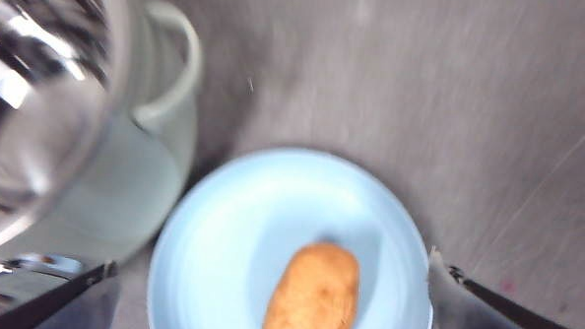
Is the gripper's aim off the potato by no more than 50mm?
Nope.
Is the plate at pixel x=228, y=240 sitting left or right of the fingertips?
Left.
How far must I push the gripper forward so the fingertips line up with the plate?
Around 193mm.
